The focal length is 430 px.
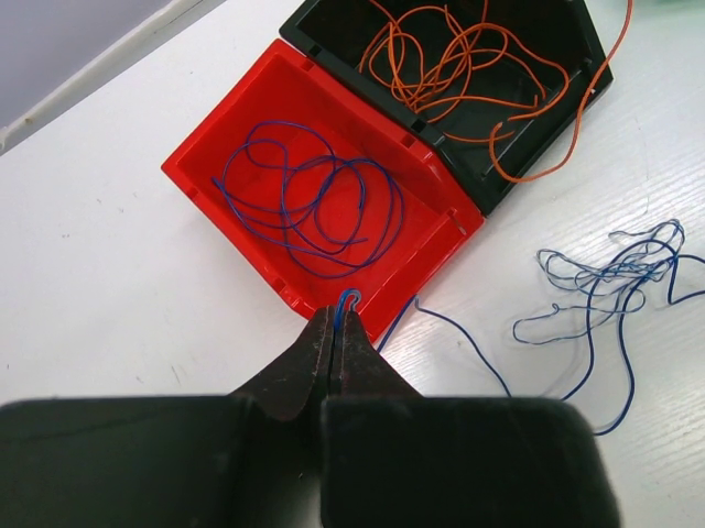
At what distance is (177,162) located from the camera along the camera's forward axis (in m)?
0.284

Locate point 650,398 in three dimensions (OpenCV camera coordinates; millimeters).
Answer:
(179, 78, 259)

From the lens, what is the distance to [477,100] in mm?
317

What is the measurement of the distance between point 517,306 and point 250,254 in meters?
0.177

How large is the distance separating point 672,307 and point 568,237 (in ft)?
0.243

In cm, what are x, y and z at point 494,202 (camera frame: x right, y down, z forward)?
(8.6, -4.2, 26.9)

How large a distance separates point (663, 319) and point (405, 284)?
161 mm

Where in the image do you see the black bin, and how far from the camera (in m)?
(556, 44), 0.269 m

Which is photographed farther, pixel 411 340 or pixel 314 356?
pixel 411 340

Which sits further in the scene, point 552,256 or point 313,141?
point 313,141

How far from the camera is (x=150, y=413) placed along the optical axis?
3.4 centimetres

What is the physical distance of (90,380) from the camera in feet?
1.209

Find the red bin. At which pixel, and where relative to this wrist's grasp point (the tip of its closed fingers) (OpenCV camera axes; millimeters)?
[220, 143], offset (-87, -104, 147)

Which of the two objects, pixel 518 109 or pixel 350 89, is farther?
pixel 518 109

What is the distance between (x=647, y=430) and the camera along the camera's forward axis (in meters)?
0.257

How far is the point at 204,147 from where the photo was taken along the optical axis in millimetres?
290

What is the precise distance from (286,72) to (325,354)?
0.249m

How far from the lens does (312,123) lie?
1.120 feet

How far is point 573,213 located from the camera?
11.42 inches
